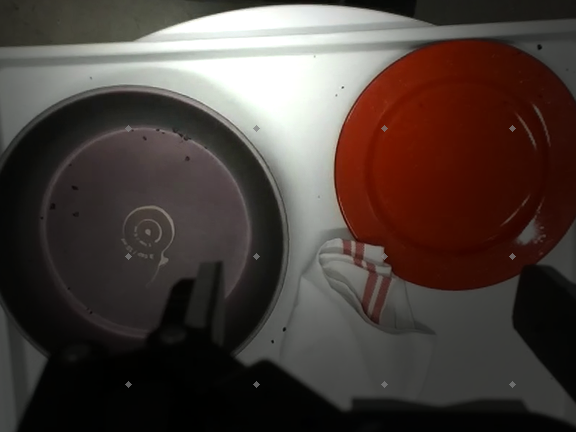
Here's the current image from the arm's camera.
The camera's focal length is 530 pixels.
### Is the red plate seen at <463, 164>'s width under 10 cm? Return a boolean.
False

